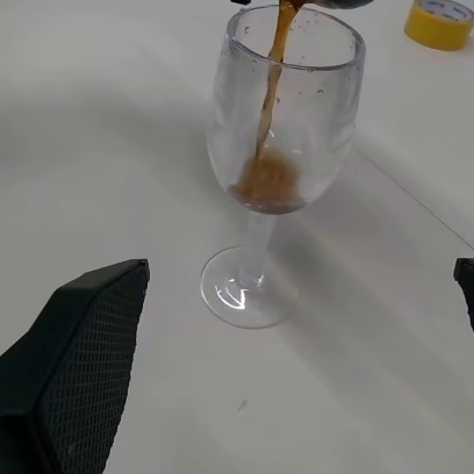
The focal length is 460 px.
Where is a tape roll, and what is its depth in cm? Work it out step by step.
Location: (440, 21)
Edges: (409, 14), (470, 34)
Span in pixels = sqrt((470 - 409)^2 + (34 - 14)^2) = 64 px
Real span: about 9.0 cm
Depth = focal length * real span / span in pixels = 460 * 9.0 / 64 = 64.7 cm
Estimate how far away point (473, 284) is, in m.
0.096
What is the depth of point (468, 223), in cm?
40.0
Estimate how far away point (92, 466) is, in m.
0.071
